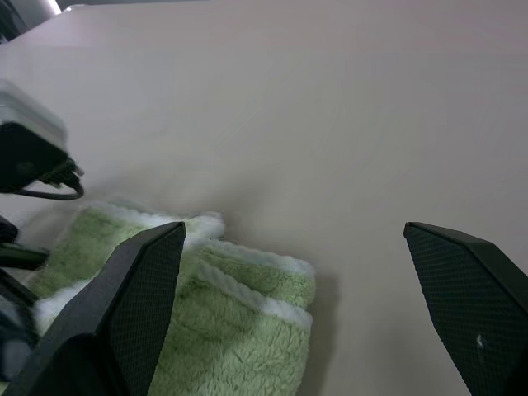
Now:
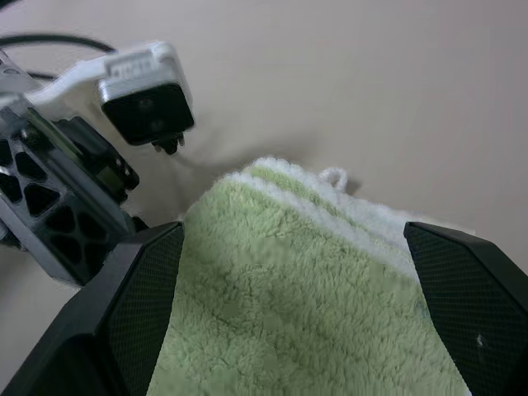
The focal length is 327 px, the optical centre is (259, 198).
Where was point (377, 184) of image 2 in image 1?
[251, 230]
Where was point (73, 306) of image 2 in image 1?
on the gripper
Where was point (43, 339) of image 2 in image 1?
on the gripper
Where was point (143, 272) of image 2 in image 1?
on the gripper
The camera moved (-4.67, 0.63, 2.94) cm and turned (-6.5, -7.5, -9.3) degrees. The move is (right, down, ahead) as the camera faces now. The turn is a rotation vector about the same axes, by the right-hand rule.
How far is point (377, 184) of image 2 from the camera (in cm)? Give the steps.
Same point in image 1: (251, 230)
Lens distortion: small
Without the rotation = (251, 230) rotated by (6.5, 7.5, 9.3) degrees = (292, 195)
Shift in x = 292 - 377 = -85 px
Pixels from centre = 292 - 259 = 33 px
Depth = (focal length × move right - pixels from centre × move ahead) / shift = (327 × (-4.67) - 33 × 2.94) / (-85) = (-1527.09 - 97.02) / (-85) = -1624.11 / (-85) = 19.1 cm
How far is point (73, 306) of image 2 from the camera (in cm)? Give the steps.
Same point in image 1: it moves with the camera, so can't triangulate
Depth by eye ≈ 6.1 cm
